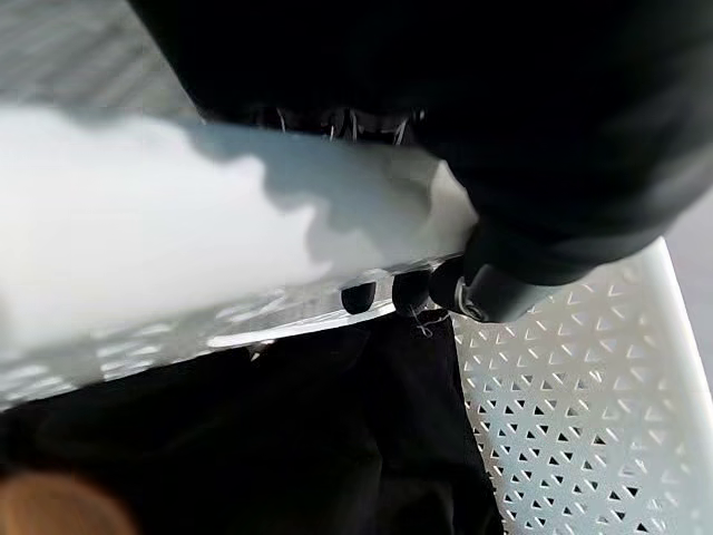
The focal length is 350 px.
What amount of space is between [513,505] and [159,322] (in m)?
0.275

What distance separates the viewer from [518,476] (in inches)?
9.65

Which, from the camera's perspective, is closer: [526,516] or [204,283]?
[204,283]

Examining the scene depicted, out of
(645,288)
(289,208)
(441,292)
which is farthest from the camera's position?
(645,288)

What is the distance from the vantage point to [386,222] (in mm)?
90

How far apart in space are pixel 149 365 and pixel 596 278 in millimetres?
222

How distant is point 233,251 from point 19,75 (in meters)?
1.101

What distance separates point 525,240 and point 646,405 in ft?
0.605

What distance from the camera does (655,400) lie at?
18.6cm

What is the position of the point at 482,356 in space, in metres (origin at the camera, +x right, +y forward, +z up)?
(0.091, 0.259, -0.049)

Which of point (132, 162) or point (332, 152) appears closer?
point (132, 162)

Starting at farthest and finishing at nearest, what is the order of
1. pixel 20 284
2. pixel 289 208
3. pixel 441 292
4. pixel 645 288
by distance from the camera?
pixel 645 288 > pixel 441 292 > pixel 289 208 > pixel 20 284

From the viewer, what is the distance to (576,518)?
0.717 feet

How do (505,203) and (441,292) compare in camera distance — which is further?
(441,292)

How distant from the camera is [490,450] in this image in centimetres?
25.9

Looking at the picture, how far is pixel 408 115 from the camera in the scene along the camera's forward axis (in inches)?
2.65

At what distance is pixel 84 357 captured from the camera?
71 mm

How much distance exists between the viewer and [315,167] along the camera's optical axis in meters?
0.073

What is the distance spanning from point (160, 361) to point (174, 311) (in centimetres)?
6.9

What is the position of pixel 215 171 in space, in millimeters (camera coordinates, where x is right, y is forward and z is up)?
(-25, 61, 21)

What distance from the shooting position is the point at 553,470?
228 millimetres

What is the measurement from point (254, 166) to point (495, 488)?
0.933 feet

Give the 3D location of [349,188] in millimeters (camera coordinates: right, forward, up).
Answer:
(-3, 79, 23)
